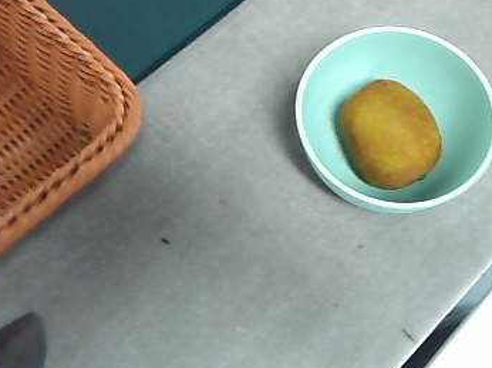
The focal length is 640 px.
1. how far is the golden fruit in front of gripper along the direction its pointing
About 0.267 m.
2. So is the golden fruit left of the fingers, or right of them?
Looks like right.
